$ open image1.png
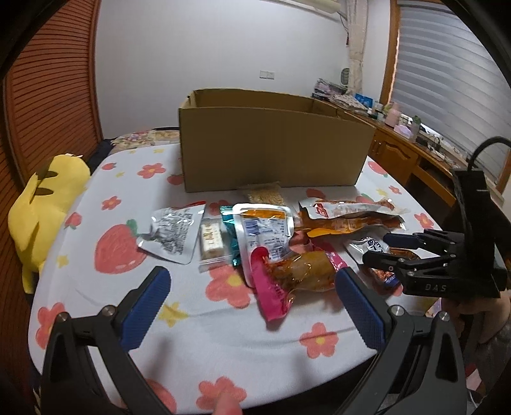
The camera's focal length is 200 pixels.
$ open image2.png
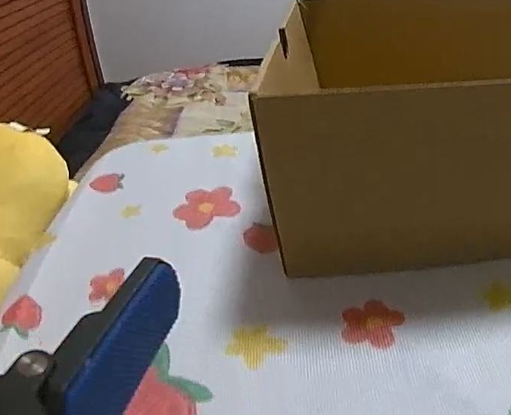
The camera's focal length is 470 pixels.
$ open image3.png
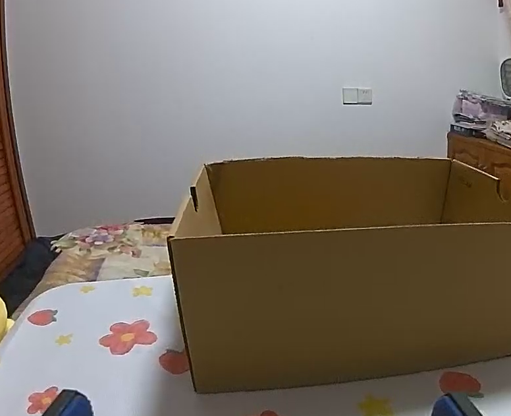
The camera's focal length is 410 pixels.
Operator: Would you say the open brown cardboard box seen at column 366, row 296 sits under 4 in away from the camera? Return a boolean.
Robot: False
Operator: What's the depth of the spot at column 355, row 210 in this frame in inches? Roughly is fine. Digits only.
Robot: 18
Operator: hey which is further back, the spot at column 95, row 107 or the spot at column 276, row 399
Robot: spot at column 95, row 107
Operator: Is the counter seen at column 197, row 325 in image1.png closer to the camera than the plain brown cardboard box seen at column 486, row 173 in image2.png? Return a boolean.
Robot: True
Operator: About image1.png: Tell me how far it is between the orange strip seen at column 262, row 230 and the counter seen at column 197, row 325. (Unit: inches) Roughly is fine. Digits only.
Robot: 4
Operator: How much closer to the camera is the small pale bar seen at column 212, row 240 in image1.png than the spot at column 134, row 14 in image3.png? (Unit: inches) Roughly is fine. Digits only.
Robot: 66
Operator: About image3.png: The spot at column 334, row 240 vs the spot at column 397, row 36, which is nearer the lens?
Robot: spot at column 334, row 240
